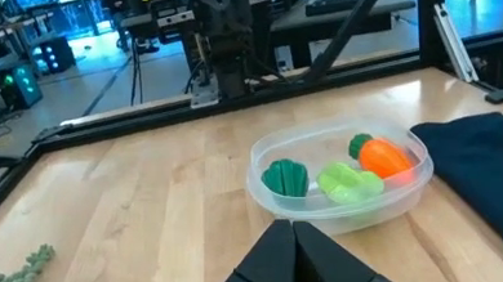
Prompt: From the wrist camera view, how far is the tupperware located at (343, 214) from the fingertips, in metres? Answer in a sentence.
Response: The gap between the jaw tips and the tupperware located at (343, 214) is about 0.252 m.

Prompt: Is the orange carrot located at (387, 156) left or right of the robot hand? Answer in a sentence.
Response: From the hand's current position, the orange carrot located at (387, 156) is to the right.

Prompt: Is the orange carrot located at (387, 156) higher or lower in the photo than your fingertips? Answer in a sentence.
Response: In the photo, the orange carrot located at (387, 156) appears higher than the fingertips.

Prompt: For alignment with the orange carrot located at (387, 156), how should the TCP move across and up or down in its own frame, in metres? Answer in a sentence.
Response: The alignment correction needed for the orange carrot located at (387, 156) in the gripper's own frame is 0.118 m right and 0.073 m down.

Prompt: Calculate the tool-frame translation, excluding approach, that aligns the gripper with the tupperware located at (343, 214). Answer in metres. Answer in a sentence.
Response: To center the tupperware located at (343, 214) on the tool axis, the gripper moves 0.062 m right and 0.100 m down.

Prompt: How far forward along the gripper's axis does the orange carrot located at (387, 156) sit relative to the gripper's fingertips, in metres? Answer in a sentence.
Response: The axial distance from the jaws to the orange carrot located at (387, 156) is 0.298 m.

